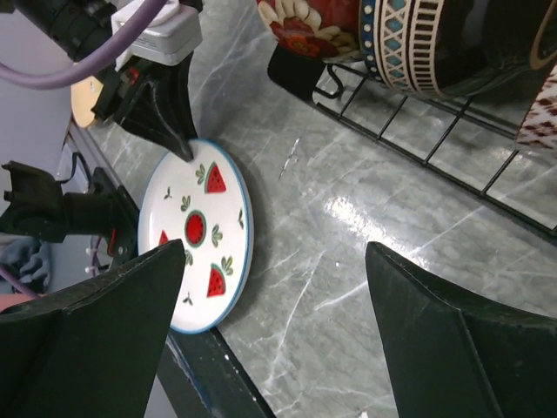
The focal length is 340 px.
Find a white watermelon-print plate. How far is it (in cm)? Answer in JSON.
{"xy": [196, 200], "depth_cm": 38.1}
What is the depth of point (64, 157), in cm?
71.0
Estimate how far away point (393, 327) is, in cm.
11.2
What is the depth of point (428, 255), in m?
0.22
